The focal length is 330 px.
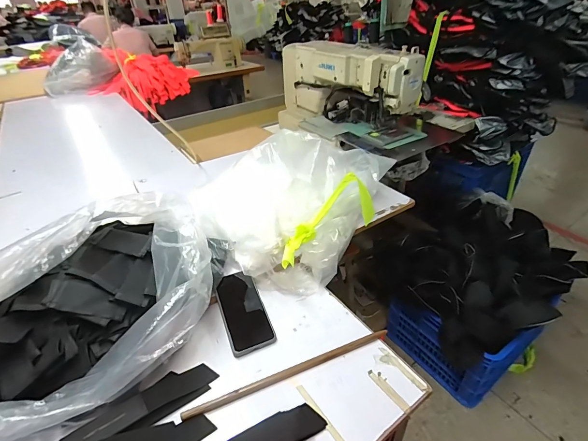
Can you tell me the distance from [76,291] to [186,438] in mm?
275

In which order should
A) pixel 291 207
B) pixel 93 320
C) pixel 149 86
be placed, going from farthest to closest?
pixel 149 86, pixel 291 207, pixel 93 320

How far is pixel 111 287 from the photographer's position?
53.5 centimetres

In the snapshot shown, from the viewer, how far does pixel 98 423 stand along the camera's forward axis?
18.30 inches

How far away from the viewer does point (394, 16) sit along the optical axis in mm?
1494

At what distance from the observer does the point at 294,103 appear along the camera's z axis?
4.528 ft

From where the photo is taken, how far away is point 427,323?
1176 mm

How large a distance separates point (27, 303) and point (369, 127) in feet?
3.37

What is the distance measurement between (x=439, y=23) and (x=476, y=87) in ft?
1.12

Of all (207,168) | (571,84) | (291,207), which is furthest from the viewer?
(571,84)

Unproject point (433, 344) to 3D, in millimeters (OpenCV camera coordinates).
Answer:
(506, 451, 1213)

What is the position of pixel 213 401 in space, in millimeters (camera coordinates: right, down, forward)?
(-121, 273, 507)

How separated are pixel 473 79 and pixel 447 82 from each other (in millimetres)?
147

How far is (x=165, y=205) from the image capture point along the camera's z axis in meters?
0.61

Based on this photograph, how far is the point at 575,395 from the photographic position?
1.19 metres

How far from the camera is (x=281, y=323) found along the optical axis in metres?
0.61

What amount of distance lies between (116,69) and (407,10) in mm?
1939

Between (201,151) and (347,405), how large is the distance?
46.31 inches

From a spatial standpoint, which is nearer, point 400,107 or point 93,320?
point 93,320

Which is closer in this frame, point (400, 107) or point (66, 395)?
point (66, 395)

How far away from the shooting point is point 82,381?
0.47 meters

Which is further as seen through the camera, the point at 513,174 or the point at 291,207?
the point at 513,174

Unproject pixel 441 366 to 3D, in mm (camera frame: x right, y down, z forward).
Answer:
(539, 535, 1223)
